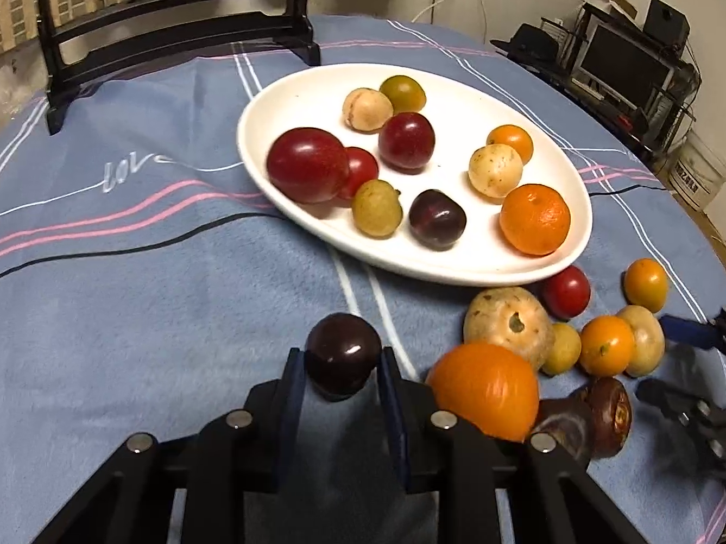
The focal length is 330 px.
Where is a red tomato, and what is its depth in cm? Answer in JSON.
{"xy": [565, 292], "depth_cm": 15.0}
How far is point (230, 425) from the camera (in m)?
0.07
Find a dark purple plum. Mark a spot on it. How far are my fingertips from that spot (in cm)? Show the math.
Where the fingertips would meet: pixel (338, 358), depth ~ 13.1 cm
Dark purple plum: pixel (342, 355), depth ~ 10.7 cm
Ahead = object depth - fingertip depth = 10.7 - 13.1 = -2.4 cm
Right of the fingertips ~ 0.1 cm
Down from the fingertips ~ -0.8 cm
Distance = sqrt(ahead**2 + right**2 + down**2) = sqrt((-2.4)**2 + 0.1**2 + (-0.8)**2) = 2.5 cm
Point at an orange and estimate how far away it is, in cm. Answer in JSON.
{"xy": [535, 219], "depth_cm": 16.1}
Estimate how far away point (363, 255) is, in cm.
13.9
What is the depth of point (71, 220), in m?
0.17
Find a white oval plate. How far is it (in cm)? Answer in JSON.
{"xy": [573, 253], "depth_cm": 15.1}
